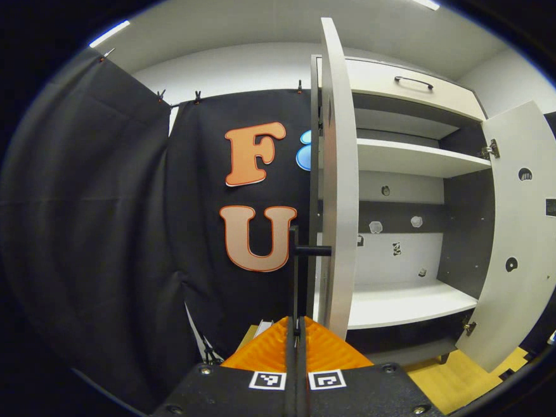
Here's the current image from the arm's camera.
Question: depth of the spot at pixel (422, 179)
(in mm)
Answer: The spot at pixel (422, 179) sits about 608 mm away.

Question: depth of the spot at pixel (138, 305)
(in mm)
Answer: The spot at pixel (138, 305) sits about 575 mm away.

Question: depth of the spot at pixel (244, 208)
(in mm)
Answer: The spot at pixel (244, 208) sits about 848 mm away.

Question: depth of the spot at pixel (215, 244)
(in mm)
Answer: The spot at pixel (215, 244) sits about 875 mm away.

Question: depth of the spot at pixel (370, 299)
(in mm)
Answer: The spot at pixel (370, 299) sits about 518 mm away.

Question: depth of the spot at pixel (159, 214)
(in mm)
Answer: The spot at pixel (159, 214) sits about 795 mm away.

